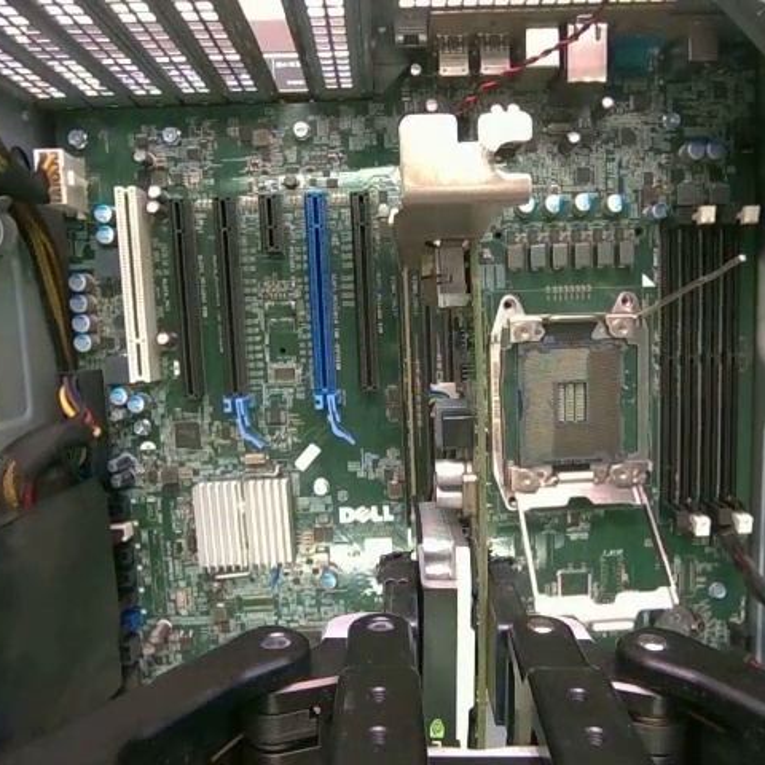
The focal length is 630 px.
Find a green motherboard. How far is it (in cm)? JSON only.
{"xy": [268, 333], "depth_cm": 29.1}
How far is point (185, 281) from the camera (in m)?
0.29
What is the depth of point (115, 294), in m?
0.29
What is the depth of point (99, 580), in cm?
26.2
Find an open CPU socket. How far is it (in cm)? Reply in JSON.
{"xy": [571, 400], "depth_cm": 29.8}
